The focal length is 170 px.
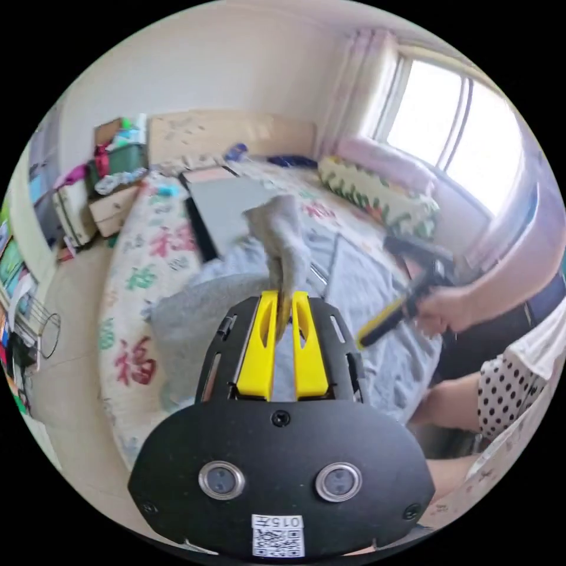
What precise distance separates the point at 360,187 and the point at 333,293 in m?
1.265

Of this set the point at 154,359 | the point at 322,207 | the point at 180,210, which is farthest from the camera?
the point at 322,207

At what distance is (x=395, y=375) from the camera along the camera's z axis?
41.2 centimetres

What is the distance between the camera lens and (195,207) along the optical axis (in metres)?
0.842

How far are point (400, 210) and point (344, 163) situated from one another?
0.792 metres

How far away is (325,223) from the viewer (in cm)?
95.2

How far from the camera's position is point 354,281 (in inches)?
24.66

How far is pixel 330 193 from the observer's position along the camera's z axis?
1.480m

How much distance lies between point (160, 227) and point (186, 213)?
0.610ft

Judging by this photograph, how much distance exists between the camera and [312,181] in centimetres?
162.8

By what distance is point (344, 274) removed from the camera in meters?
0.640

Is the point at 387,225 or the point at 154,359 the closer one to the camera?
the point at 154,359

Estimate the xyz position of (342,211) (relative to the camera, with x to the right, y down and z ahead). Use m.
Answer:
(0.457, -0.614, 1.185)

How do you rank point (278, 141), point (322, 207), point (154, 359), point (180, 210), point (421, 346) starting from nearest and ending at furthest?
point (154, 359), point (421, 346), point (180, 210), point (322, 207), point (278, 141)

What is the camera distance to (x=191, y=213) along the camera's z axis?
79.3 centimetres

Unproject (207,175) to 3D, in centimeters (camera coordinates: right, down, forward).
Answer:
(-72.5, -106.3, 124.5)

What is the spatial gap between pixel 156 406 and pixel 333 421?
473mm

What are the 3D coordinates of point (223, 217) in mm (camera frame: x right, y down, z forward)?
(-322, -378, 792)

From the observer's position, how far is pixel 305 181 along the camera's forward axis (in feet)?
5.157

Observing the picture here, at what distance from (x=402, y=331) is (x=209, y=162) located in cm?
233.3

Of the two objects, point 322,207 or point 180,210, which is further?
point 322,207

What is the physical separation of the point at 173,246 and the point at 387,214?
1502 mm
